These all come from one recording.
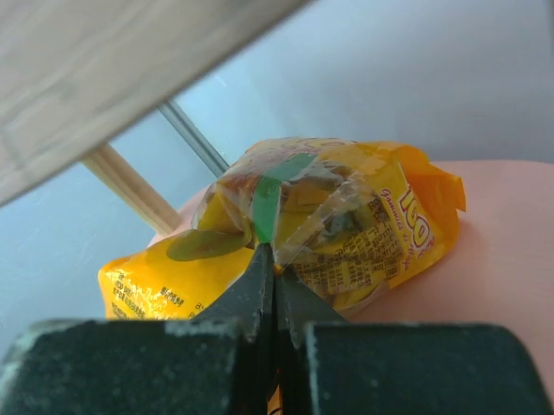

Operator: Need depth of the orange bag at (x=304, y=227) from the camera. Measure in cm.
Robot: Approx. 14 cm.
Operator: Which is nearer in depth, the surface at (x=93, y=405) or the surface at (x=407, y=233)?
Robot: The surface at (x=93, y=405).
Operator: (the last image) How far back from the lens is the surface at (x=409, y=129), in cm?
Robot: Approx. 37 cm.
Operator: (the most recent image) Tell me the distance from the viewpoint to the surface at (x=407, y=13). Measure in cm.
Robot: Approx. 27 cm.
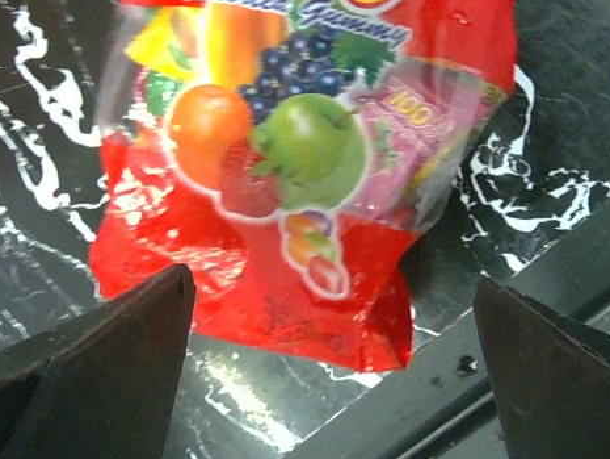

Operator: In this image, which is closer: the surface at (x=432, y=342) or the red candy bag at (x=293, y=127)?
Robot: The red candy bag at (x=293, y=127).
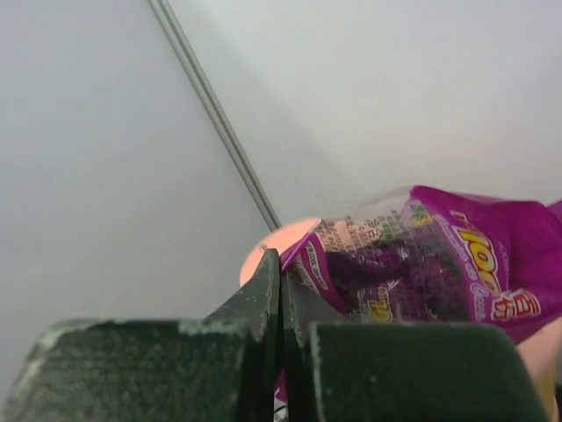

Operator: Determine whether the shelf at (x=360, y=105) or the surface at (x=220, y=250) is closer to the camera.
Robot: The shelf at (x=360, y=105).
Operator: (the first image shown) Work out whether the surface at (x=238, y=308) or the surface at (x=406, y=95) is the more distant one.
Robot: The surface at (x=406, y=95).
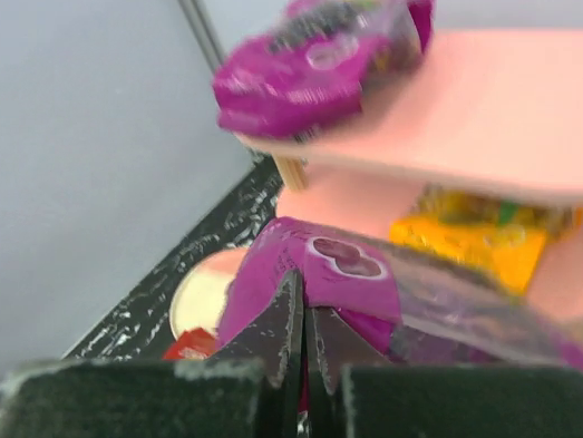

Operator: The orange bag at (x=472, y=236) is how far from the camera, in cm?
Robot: Approx. 37 cm.
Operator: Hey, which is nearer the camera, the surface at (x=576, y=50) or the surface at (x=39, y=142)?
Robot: The surface at (x=576, y=50).
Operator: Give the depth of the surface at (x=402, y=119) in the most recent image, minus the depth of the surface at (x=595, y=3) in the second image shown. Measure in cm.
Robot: 17 cm.
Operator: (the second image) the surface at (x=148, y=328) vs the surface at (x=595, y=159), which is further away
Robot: The surface at (x=595, y=159).
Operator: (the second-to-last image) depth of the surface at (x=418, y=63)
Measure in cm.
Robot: Approx. 40 cm.
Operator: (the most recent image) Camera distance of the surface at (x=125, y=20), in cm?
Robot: Approx. 71 cm.
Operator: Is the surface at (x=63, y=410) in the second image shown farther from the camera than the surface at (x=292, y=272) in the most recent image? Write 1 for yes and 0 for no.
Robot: 0
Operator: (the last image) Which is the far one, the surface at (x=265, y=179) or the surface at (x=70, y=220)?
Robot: The surface at (x=265, y=179).
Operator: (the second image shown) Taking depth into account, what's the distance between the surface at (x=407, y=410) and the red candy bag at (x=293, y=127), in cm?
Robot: Approx. 15 cm.
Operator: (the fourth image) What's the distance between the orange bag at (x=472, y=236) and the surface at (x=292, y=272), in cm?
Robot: Approx. 28 cm.
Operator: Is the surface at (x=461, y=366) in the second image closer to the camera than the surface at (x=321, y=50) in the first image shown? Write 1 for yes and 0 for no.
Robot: 1
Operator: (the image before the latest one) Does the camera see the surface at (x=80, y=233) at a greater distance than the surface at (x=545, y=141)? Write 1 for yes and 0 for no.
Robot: 1
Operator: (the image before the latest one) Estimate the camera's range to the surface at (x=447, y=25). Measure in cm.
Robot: Approx. 36 cm.
